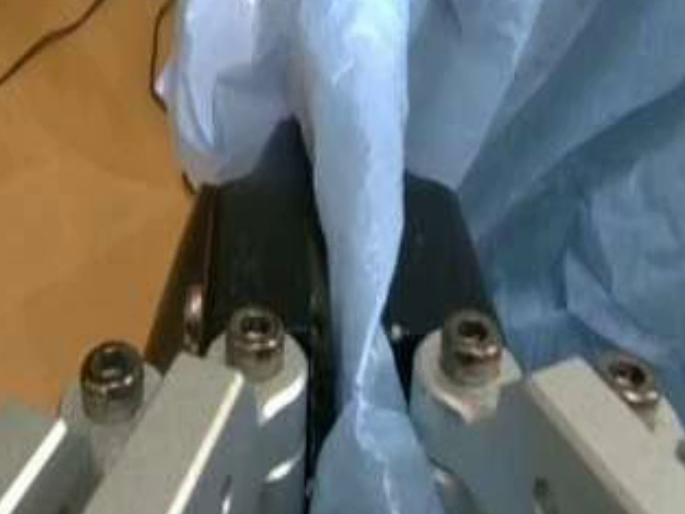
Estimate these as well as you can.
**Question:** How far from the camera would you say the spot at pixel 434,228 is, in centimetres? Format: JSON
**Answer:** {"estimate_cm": 11.6}

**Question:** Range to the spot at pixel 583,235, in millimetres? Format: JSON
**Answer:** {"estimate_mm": 194}

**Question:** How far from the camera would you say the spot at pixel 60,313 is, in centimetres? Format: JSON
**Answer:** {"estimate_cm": 93.3}

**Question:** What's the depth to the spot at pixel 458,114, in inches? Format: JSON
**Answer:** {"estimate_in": 5.9}

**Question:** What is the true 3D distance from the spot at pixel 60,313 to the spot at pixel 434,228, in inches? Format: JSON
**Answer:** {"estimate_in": 35.9}

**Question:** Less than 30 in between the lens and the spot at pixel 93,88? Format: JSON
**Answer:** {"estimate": false}

